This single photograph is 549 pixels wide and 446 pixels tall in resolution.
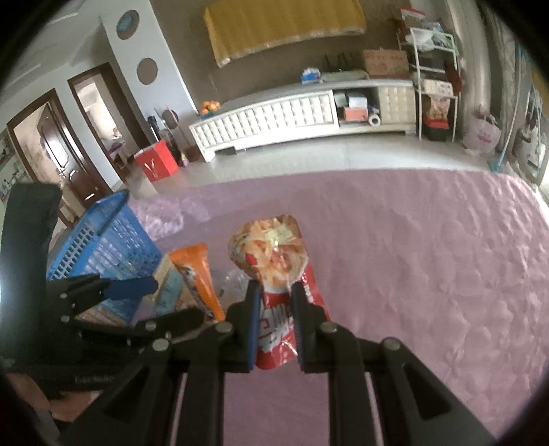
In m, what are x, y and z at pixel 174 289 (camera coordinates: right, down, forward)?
(-0.119, 0.066, 0.221)

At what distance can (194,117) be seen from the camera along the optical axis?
1690mm

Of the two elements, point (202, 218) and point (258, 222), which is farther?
point (202, 218)

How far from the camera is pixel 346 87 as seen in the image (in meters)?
1.033

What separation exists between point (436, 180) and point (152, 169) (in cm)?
217.4

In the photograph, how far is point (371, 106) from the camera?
1.127m

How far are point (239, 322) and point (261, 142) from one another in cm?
157.4

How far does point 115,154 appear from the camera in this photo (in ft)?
10.416

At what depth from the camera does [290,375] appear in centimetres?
15.6

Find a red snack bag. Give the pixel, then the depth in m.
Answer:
(274,264), 0.131 m

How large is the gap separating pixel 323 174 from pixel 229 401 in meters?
0.345

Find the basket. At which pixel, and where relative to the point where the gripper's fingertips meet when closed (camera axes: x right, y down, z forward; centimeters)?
[102, 240], offset (-22.4, -2.7, 7.3)

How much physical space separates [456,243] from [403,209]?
0.285ft

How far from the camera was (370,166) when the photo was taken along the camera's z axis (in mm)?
1045

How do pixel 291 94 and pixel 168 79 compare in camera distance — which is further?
pixel 168 79

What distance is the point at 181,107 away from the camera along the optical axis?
5.274 feet

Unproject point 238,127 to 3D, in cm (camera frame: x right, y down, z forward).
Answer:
(-28.1, -78.7, 141.9)

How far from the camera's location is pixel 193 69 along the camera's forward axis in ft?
4.392

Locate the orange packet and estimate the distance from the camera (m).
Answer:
[197, 278], 0.181 m
